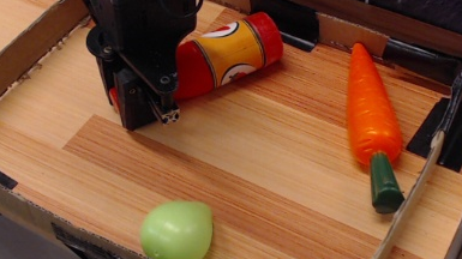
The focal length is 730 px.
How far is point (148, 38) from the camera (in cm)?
39.2
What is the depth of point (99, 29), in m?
0.419
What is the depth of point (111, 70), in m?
0.430
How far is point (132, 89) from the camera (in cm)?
39.3
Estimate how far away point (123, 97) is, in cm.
40.3
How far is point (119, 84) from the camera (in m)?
0.399
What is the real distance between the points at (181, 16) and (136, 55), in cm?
3.3
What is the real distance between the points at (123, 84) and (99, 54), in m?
0.035
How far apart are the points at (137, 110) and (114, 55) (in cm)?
3.5
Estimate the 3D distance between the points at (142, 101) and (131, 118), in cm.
1.5
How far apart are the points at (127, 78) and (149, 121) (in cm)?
4.7
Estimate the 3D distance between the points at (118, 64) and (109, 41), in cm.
4.4
